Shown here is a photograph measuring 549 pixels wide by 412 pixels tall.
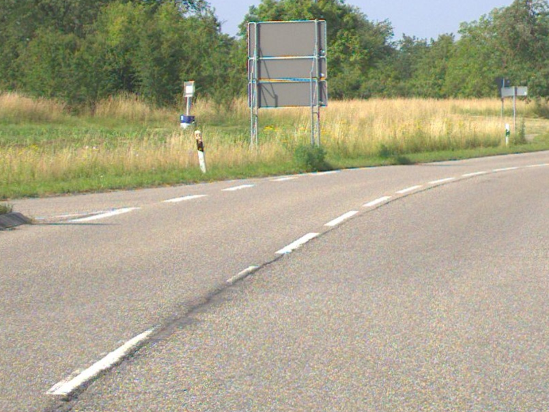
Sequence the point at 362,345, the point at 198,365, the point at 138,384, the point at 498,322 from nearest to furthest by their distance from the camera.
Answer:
the point at 138,384
the point at 198,365
the point at 362,345
the point at 498,322

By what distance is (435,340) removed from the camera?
15809 mm

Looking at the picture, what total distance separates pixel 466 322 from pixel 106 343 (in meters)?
3.16

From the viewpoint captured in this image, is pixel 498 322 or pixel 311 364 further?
pixel 498 322

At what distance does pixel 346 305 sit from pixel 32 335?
11.7 ft

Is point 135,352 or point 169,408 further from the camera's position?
point 135,352

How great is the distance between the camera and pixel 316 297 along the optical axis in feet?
64.3

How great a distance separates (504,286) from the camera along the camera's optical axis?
2099 cm

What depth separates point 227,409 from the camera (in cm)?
1222

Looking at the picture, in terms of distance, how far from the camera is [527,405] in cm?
1239

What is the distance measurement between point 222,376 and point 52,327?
3238 millimetres

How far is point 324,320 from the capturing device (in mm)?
17421

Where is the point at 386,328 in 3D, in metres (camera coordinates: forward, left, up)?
(16.77, -0.80, -0.88)

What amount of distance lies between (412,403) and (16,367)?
2.71 metres

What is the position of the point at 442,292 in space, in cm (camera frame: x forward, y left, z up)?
(2006, -144, -74)

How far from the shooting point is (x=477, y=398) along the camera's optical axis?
12.6 meters

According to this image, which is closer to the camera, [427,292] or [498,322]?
[498,322]

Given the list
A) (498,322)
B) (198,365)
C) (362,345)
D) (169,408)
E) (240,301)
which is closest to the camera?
(169,408)

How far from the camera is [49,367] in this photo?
1404cm

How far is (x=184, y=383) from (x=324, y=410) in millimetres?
1391

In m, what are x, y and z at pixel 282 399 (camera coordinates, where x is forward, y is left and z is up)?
(12.60, -0.04, -1.03)

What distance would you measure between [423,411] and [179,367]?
235 cm

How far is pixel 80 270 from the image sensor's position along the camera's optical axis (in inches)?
864
